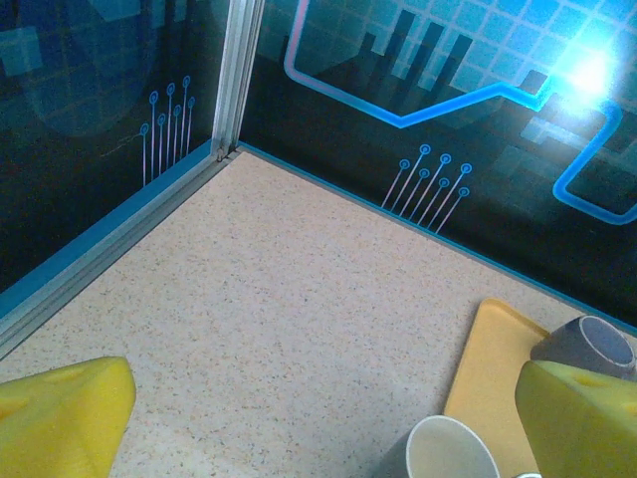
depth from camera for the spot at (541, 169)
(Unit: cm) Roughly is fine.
About 59 centimeters.

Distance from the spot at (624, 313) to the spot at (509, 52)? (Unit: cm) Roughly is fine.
Roughly 51 centimeters.

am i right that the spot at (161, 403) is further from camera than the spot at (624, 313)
no

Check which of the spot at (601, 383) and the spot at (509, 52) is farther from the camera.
The spot at (509, 52), by depth.

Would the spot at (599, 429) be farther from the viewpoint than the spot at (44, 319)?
no

